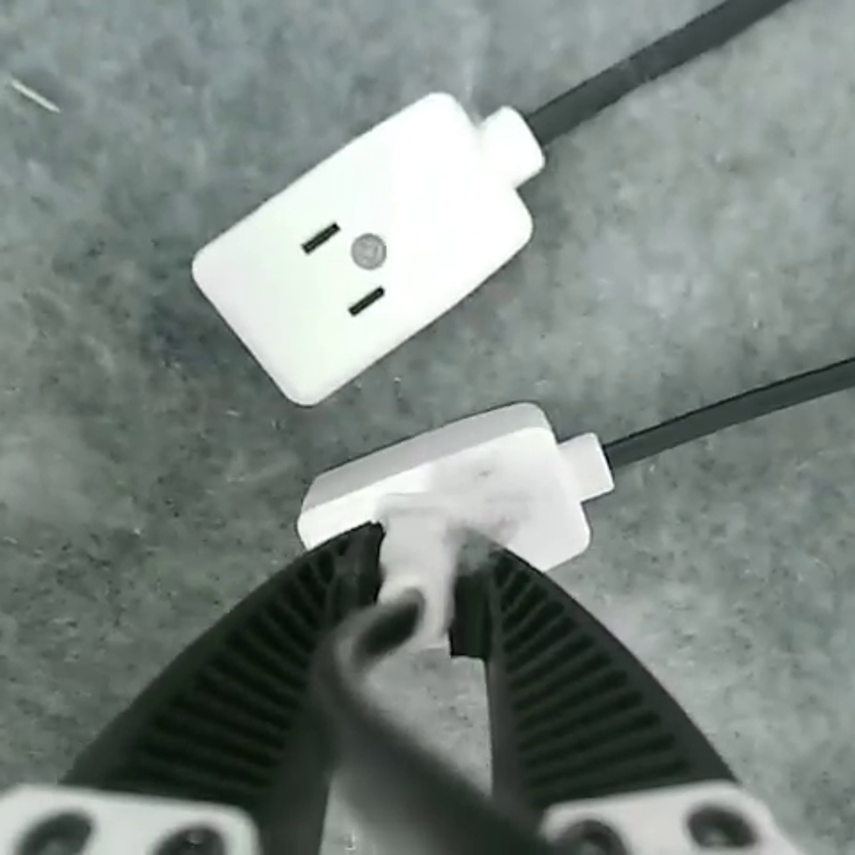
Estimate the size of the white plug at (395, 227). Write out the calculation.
Physical size ≈ 5.7 cm
Endpoints: (241, 339), (528, 132)
Size in the image = sqrt((528 - 241)^2 + (339 - 132)^2) = 354 px
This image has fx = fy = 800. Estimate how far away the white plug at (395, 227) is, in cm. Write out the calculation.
Depth = focal length * physical size / size in the image = 800 * 5.7 / 354 = 12.9 cm
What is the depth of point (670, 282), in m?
0.15
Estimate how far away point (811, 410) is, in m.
0.16
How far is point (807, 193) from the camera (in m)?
0.14
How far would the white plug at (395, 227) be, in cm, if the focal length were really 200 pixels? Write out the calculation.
Depth = focal length * physical size / size in the image = 200 * 5.7 / 354 = 3.2 cm
